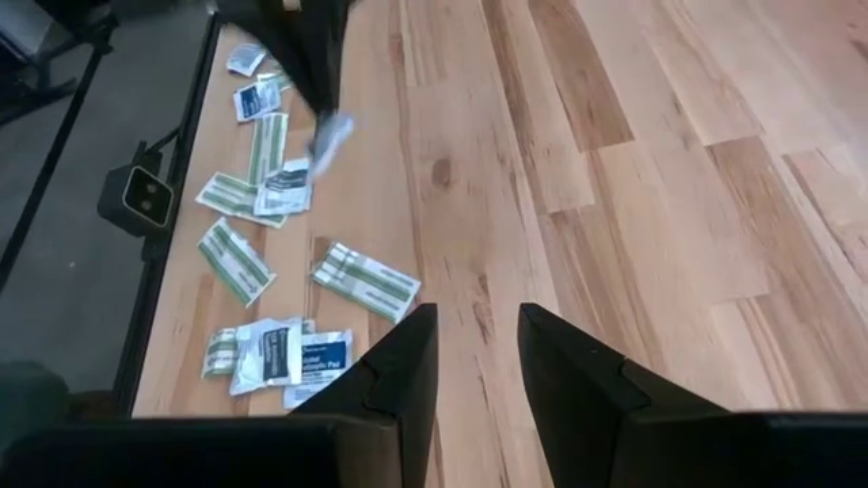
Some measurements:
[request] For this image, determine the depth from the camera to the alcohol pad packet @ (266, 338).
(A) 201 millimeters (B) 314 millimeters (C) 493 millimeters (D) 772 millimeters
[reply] B
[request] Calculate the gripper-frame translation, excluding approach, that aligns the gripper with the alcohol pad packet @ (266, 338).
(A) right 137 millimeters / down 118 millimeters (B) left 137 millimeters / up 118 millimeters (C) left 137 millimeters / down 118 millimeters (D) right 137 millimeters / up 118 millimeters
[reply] C
